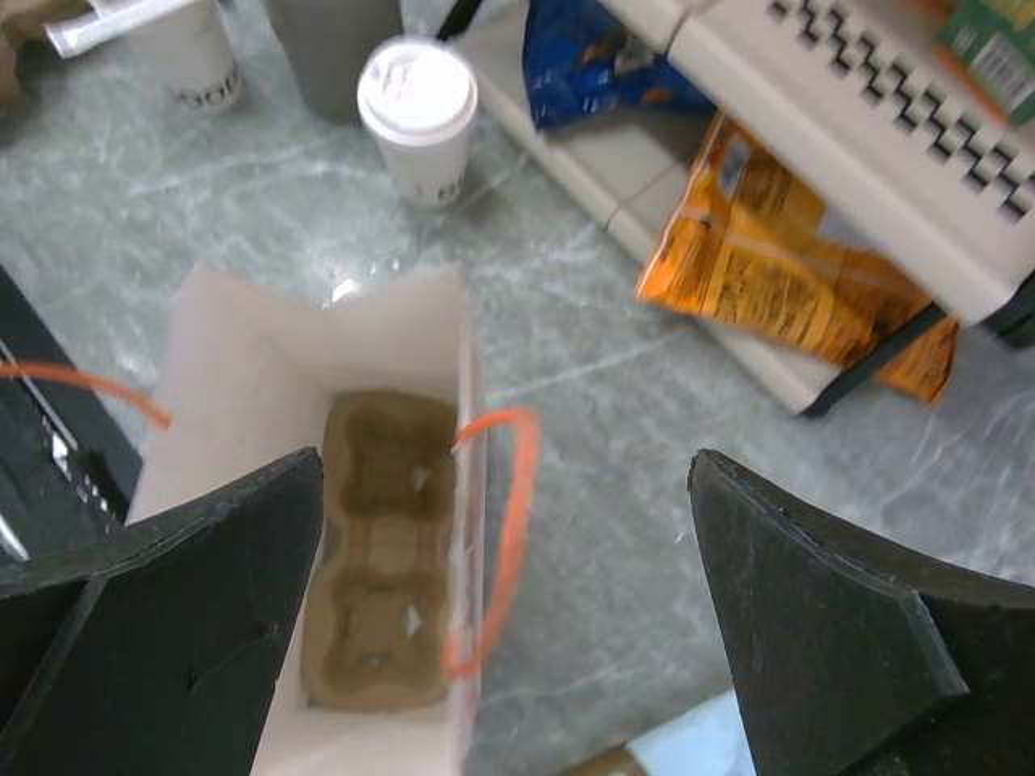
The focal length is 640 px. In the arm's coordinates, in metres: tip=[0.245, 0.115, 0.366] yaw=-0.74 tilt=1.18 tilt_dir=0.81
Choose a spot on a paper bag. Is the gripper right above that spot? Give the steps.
Paper bag: pixel (256, 367)
Going straight down, the gripper lands at: (499, 545)
Offset right in the picture ≈ -0.126 m
Offset up in the picture ≈ 0.076 m
Picture right, in the arm's axes = (cos(yaw), sin(yaw)) = (cos(-0.74), sin(-0.74)) = (0.738, -0.674)
Picture up, in the arm's axes = (-sin(yaw), cos(yaw)) = (0.674, 0.738)
Move = offset right × picture right + offset up × picture up = -0.126 × (0.738, -0.674) + 0.076 × (0.674, 0.738) = (-0.042, 0.141) m
Target = tip + move = (0.245, 0.115) + (-0.042, 0.141) = (0.203, 0.256) m
Distance to move = √((-0.042)² + 0.141²) = 0.147 m
Lined up (within 0.02 m)? 0.147 ≥ 0.02, so no
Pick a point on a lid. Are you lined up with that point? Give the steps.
Lid: pixel (414, 81)
Going straight down, the gripper lands at: (499, 545)
Offset right in the picture ≈ -0.069 m
Offset up in the picture ≈ 0.325 m
Picture right, in the arm's axes = (cos(yaw), sin(yaw)) = (cos(-0.74), sin(-0.74)) = (0.738, -0.674)
Picture up, in the arm's axes = (-sin(yaw), cos(yaw)) = (0.674, 0.738)
Move = offset right × picture right + offset up × picture up = -0.069 × (0.738, -0.674) + 0.325 × (0.674, 0.738) = (0.168, 0.286) m
Target = tip + move = (0.245, 0.115) + (0.168, 0.286) = (0.413, 0.401) m
Distance to move = √(0.168² + 0.286²) = 0.332 m
Lined up (within 0.02 m)? 0.332 ≥ 0.02, so no
